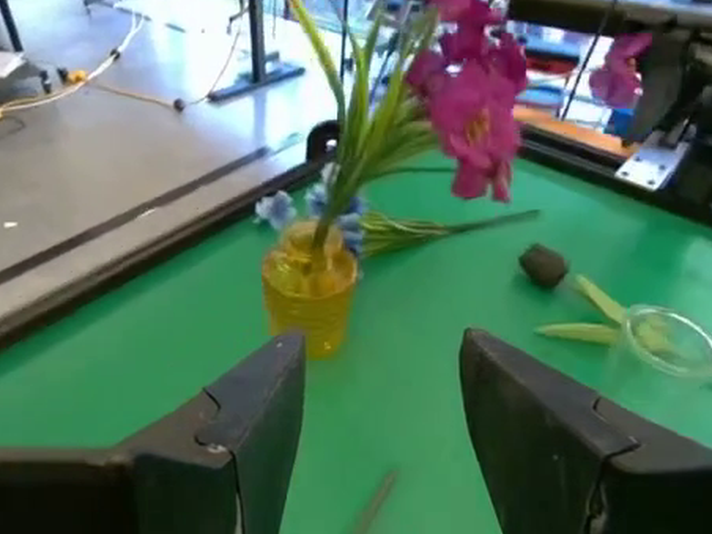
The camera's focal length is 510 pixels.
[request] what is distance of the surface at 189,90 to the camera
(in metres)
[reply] 2.933 m.
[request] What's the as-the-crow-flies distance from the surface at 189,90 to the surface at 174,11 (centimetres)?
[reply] 132.4 cm.
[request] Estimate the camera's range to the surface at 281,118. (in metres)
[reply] 2.747 m.
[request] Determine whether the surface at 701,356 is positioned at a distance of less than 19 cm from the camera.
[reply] No.
